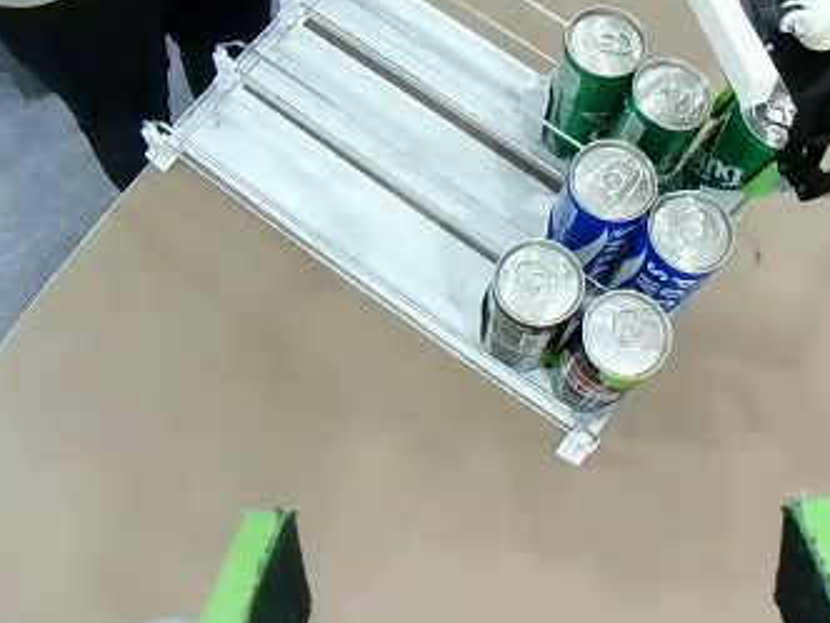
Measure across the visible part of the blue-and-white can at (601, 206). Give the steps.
Physical size: about 4.7 cm
Edge pixels: (565, 186), (637, 226)
Size in the image = sqrt((637 - 565)^2 + (226 - 186)^2) = 82 px
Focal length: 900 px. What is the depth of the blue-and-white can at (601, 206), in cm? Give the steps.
Distance = focal length * physical size / size in the image = 900 * 4.7 / 82 = 51.6 cm
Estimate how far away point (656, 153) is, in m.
0.56
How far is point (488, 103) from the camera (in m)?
0.67
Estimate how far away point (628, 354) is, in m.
0.49
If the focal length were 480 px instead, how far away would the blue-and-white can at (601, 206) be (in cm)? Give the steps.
Distance = focal length * physical size / size in the image = 480 * 4.7 / 82 = 27.5 cm
